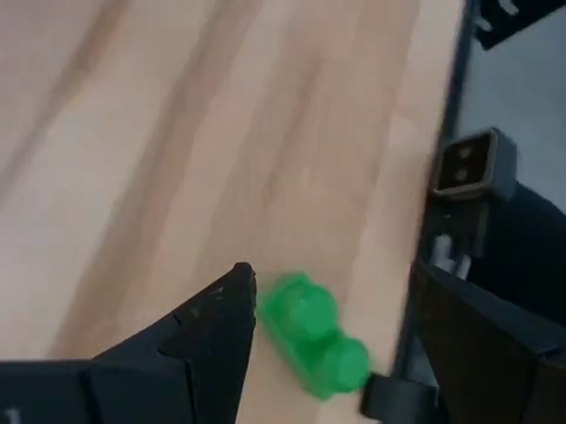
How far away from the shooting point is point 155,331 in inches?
2.59

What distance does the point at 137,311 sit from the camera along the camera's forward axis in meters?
0.183

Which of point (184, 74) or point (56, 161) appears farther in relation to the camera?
point (184, 74)

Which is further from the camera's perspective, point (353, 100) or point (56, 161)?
point (353, 100)

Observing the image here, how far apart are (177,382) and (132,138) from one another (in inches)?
6.50

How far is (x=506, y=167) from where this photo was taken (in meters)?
0.242

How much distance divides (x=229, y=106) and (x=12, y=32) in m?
0.105

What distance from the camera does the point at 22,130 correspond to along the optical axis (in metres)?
0.175

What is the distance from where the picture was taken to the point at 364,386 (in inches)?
9.06

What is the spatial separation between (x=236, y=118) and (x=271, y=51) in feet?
0.176

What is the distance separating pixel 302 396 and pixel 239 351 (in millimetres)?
145

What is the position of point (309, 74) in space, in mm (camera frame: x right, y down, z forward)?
(18, -89, 249)

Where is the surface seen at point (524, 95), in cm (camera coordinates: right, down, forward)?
(118.9, -57.3, 183.1)

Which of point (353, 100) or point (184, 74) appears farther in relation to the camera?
point (353, 100)

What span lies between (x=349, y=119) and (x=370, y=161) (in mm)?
32

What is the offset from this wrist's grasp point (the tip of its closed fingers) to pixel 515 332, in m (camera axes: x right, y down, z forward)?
(0.026, 0.000, -0.046)

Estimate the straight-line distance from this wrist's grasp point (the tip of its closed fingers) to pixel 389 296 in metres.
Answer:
0.155

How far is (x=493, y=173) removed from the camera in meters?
0.235

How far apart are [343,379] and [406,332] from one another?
0.281 feet

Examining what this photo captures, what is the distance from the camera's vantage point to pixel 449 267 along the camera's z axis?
254 mm

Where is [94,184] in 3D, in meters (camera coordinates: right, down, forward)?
(-0.089, -0.013, 0.185)

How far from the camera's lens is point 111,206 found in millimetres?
186

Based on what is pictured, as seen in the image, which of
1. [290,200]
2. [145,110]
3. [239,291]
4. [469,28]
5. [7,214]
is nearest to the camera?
[239,291]

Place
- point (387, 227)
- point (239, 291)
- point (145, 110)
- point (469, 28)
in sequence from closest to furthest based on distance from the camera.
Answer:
point (239, 291) → point (145, 110) → point (387, 227) → point (469, 28)

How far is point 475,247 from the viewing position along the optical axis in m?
0.239

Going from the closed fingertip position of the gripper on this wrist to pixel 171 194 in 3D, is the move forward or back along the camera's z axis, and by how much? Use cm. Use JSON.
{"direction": "forward", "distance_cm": 9.0}

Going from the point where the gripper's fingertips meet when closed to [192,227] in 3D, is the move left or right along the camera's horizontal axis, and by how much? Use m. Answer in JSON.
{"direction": "left", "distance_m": 0.061}
